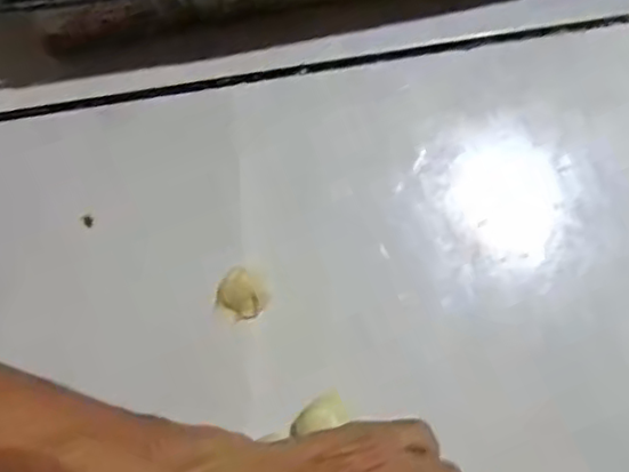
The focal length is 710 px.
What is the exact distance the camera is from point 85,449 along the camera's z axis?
1.004 feet

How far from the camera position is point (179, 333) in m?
0.445

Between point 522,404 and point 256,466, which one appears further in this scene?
point 522,404

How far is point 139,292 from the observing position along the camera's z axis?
0.434 m

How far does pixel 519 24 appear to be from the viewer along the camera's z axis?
0.449 meters

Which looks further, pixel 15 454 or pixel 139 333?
pixel 139 333

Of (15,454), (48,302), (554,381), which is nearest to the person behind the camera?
(15,454)

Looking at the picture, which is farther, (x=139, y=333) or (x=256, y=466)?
(x=139, y=333)

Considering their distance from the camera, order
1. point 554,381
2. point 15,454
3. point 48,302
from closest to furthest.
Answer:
point 15,454, point 48,302, point 554,381

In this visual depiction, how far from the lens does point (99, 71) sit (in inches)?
17.26

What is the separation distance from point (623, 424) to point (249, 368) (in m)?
0.483

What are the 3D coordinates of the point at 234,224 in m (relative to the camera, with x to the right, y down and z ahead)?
(-0.049, -0.007, 0.436)

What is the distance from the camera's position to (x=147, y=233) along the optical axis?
42.8cm

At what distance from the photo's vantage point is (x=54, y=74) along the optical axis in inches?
17.16

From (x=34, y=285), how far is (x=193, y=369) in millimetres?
107

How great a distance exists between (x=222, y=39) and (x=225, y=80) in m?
0.026

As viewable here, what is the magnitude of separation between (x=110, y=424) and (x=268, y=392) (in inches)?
6.29

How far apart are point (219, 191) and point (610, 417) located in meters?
0.543

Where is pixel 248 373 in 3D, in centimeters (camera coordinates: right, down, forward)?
(-4.3, 8.8, 45.8)

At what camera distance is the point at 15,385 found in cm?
31.9

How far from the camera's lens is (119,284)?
1.411 feet

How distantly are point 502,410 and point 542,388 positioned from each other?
53mm

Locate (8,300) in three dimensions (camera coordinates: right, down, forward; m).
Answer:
(-0.175, 0.037, 0.414)
